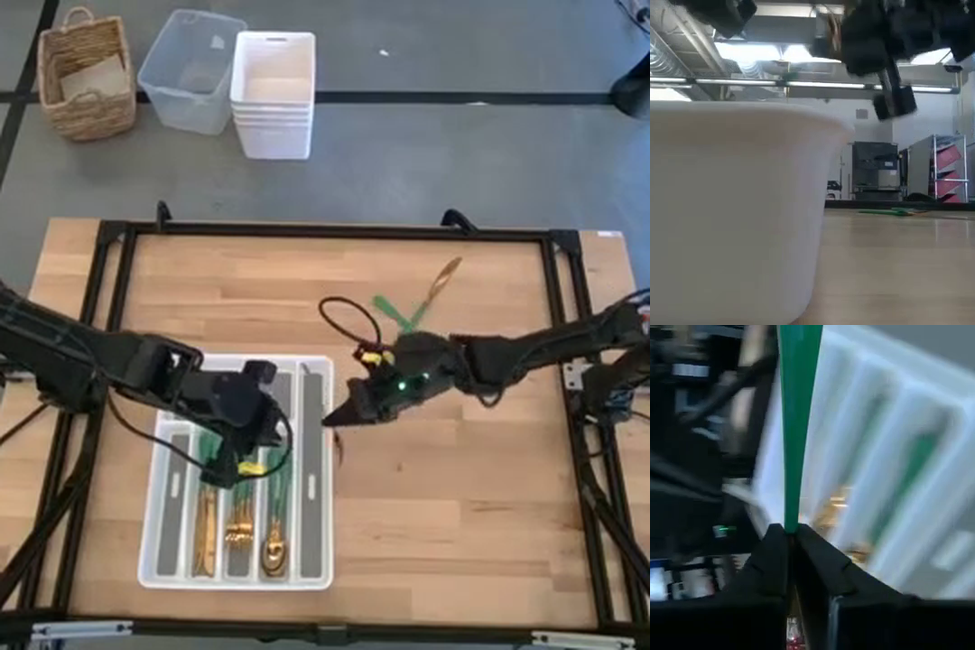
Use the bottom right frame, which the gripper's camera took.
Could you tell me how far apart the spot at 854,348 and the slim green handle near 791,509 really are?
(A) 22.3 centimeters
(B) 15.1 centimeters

(A) 22.3 centimeters

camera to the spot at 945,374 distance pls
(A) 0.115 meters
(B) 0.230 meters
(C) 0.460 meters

(B) 0.230 meters

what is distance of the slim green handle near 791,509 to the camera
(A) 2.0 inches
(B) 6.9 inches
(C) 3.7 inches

(C) 3.7 inches

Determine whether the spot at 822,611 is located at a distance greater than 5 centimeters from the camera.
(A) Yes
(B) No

(A) Yes

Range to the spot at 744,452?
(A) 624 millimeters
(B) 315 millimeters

(A) 624 millimeters

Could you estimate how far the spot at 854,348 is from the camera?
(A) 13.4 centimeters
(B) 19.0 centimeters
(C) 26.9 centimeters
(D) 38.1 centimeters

(C) 26.9 centimeters

